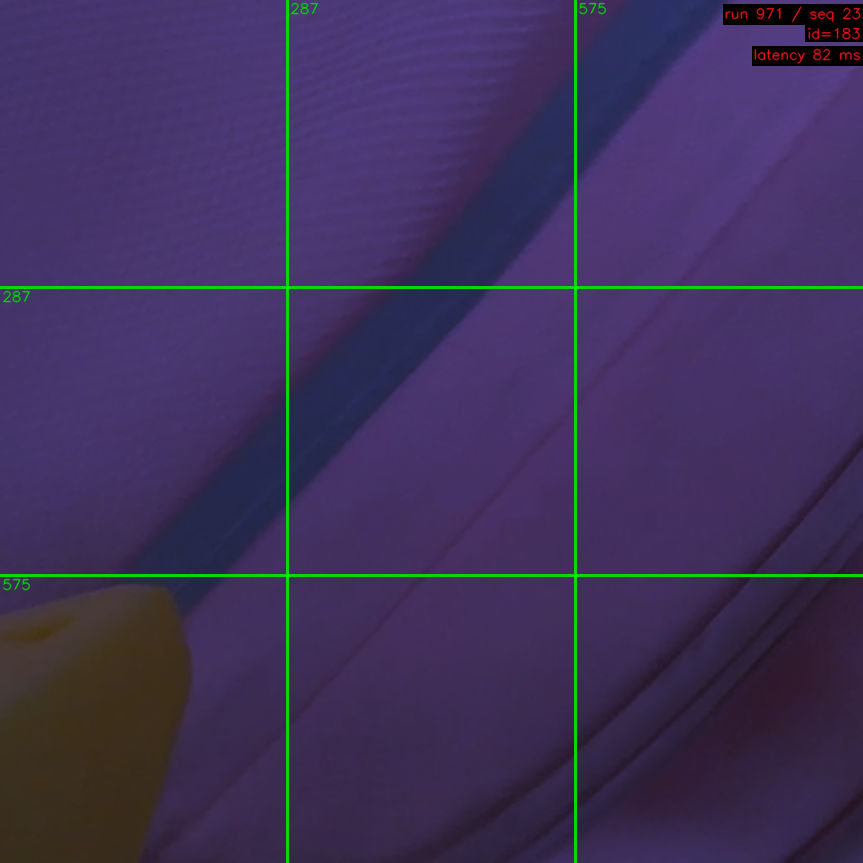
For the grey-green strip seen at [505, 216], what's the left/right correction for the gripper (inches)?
0.4 in left

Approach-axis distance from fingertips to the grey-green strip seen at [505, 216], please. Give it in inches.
1.4 in

